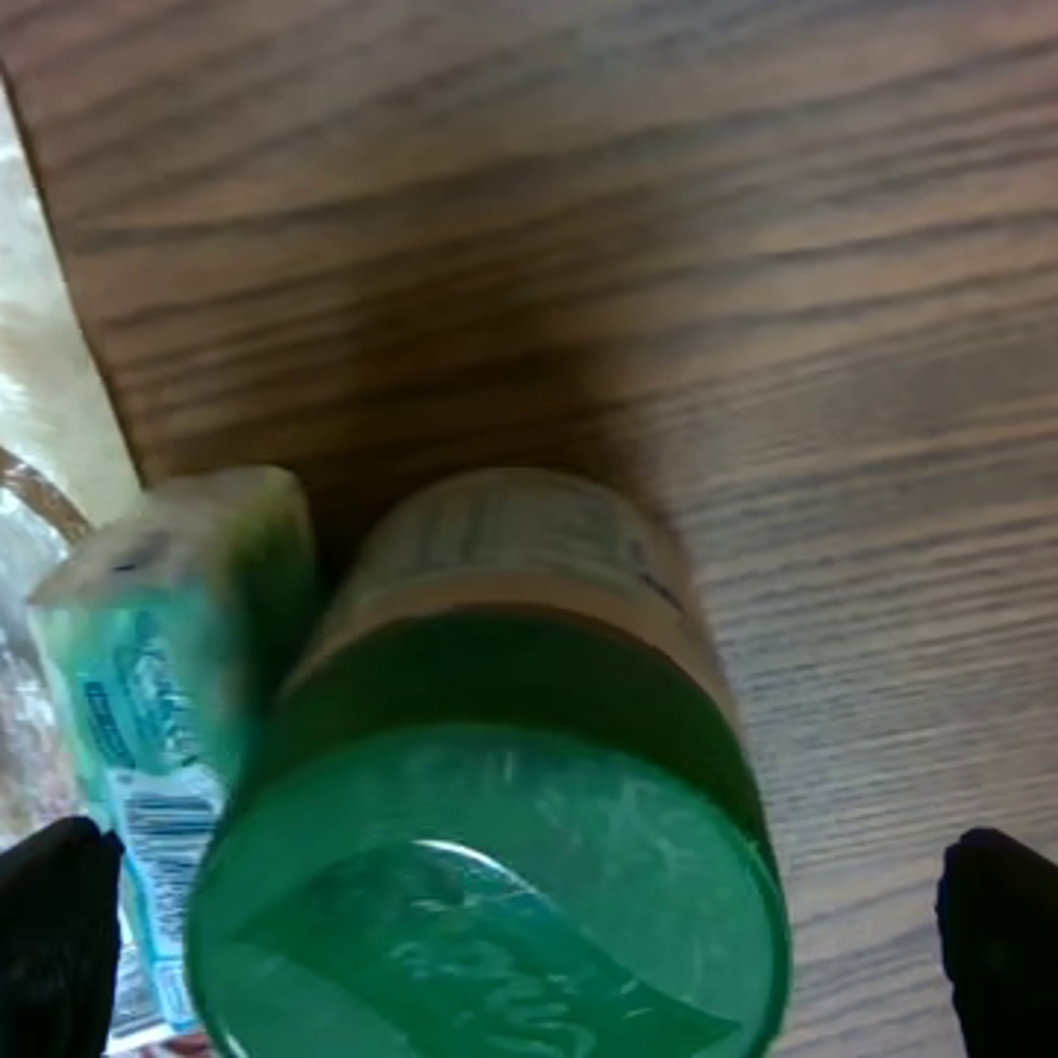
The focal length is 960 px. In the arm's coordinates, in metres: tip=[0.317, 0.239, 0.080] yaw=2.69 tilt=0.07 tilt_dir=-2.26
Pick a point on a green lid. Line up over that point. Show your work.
Green lid: at (486, 894)
Spot straight below the gripper: (547, 875)
Error right in the picture ≈ -0.006 m
Error up in the picture ≈ -0.002 m
Picture right, in the arm's axes = (cos(yaw), sin(yaw)) = (cos(2.69), sin(2.69)) = (-0.900, 0.436)
Picture up, in the arm's axes = (-sin(yaw), cos(yaw)) = (-0.436, -0.900)
Move = error right · picture right + error up · picture up = -0.006 · (-0.900, 0.436) + (-0.002) · (-0.436, -0.900) = (0.006, -0.001) m
Target = tip + move = (0.317, 0.239) + (0.006, -0.001) = (0.323, 0.238) m
Length of the move = √(0.006² + (-0.001)²) = 0.006 m
Lined up before moving (within 0.02 m)? 0.006 < 0.02, so yes
